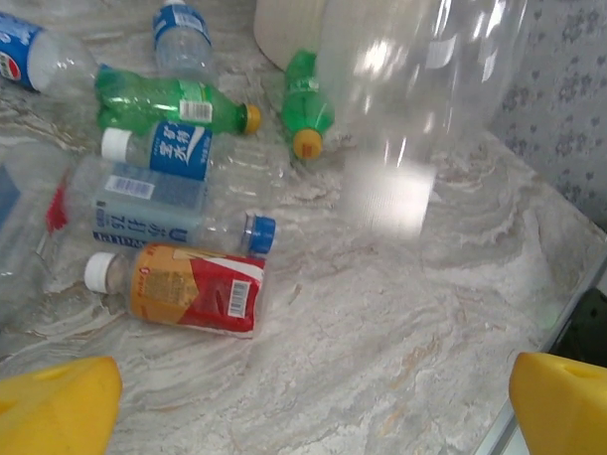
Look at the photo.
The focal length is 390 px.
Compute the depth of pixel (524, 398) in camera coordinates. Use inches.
3.4
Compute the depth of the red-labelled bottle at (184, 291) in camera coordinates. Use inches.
10.4
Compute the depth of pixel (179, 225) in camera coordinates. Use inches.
11.7
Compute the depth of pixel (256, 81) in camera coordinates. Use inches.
20.2
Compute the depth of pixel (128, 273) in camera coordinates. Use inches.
10.5
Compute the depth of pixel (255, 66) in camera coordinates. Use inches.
21.0
